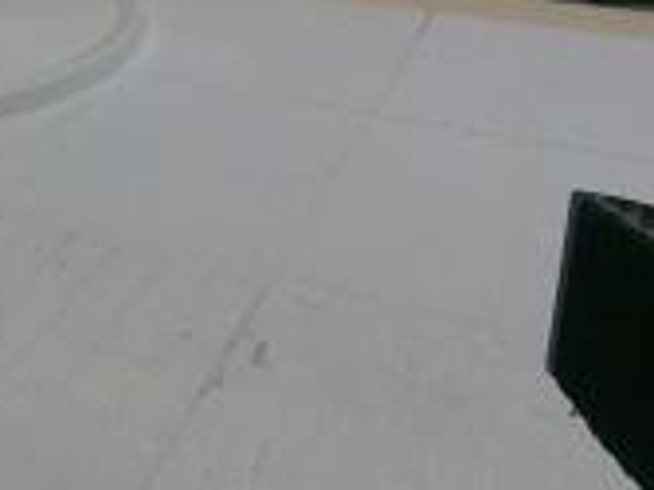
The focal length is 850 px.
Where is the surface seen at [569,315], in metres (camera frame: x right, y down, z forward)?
(0.028, 0.008, 0.109)

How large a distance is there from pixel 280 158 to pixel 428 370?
13.0cm

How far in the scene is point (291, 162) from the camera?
36.3 centimetres

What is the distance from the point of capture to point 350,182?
13.85 inches

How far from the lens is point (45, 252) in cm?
30.3

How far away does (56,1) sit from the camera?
0.474 meters

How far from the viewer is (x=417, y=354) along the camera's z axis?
275 mm

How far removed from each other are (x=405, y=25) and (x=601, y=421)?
0.407 m

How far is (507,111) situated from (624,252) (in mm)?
320

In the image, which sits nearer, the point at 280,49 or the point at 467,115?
the point at 467,115

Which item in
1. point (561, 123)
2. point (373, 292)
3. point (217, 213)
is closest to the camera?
point (373, 292)

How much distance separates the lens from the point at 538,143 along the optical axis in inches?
15.08

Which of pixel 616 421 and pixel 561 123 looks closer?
pixel 616 421

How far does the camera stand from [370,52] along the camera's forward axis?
0.454 meters

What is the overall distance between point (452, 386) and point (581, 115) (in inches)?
7.40

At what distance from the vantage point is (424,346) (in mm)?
279

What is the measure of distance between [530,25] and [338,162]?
0.182m

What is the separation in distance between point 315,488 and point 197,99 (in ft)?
0.745

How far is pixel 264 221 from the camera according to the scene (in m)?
0.327

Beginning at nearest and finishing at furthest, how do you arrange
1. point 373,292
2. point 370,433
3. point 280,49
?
point 370,433
point 373,292
point 280,49

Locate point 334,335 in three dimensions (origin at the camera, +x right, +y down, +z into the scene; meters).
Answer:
(0.001, 0.029, 0.280)

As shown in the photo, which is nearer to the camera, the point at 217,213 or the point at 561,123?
the point at 217,213

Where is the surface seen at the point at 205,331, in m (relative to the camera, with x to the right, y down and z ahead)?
(-0.040, 0.028, 0.276)
